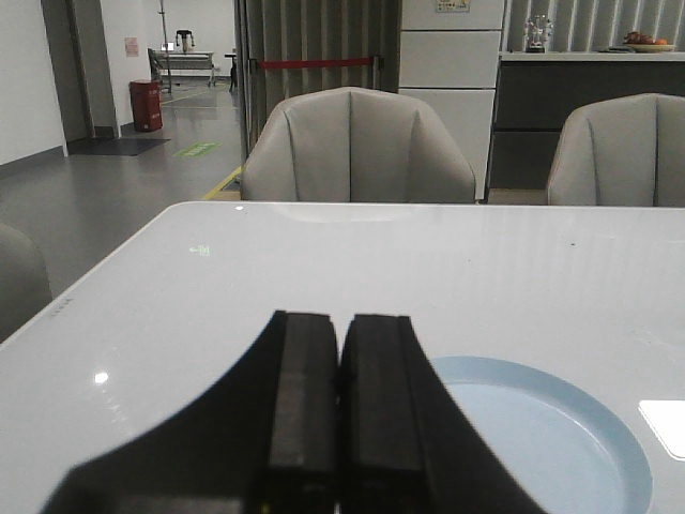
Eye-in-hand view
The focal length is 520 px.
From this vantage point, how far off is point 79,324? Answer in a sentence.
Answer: Seen from the camera, point 79,324 lies at a depth of 527 millimeters.
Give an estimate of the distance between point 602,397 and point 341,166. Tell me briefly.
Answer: Straight-line distance, point 602,397 to point 341,166: 817 millimeters.
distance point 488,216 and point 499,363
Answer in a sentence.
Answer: Measured in 3D, the distance from point 488,216 to point 499,363 is 433 millimeters.
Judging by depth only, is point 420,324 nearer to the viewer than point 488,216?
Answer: Yes
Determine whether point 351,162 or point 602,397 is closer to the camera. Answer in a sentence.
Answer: Comparing how far point 351,162 and point 602,397 are from the camera, the nearer is point 602,397.
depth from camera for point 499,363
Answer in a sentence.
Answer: The image puts point 499,363 at a depth of 442 millimeters.
